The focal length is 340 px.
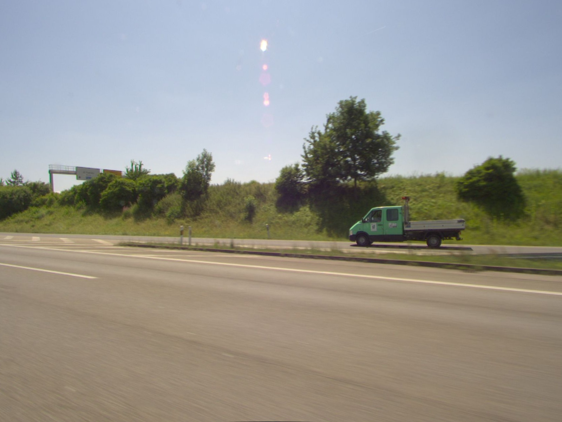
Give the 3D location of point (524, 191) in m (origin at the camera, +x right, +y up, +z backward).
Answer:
(17.14, 1.30, -24.91)

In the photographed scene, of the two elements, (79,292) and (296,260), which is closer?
(79,292)

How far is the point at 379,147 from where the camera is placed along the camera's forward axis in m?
27.2

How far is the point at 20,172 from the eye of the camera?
61.9 m

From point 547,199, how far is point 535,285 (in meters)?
19.6

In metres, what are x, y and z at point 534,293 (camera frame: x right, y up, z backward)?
(5.13, -1.61, -7.12)

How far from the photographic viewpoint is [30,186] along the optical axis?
179 feet

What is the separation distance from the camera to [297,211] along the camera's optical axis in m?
30.6

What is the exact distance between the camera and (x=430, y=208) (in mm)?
26002

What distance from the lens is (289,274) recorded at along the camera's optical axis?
30.5 ft

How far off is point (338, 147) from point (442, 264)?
1848 centimetres

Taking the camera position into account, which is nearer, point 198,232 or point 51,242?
point 51,242

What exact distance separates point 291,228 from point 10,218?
45122mm

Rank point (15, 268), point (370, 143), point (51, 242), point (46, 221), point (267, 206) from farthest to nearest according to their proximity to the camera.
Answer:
1. point (46, 221)
2. point (267, 206)
3. point (370, 143)
4. point (51, 242)
5. point (15, 268)

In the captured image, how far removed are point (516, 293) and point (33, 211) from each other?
58385 mm

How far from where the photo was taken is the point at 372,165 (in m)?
28.1

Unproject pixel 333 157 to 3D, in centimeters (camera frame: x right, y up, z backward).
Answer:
(473, 460, -3127)

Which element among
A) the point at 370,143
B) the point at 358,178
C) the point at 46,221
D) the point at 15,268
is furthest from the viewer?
the point at 46,221

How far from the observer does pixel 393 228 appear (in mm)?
18263

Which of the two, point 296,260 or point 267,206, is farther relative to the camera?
point 267,206

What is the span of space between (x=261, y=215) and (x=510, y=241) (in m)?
18.8

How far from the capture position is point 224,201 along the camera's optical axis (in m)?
34.7

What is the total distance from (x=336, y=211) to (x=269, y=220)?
5806 mm
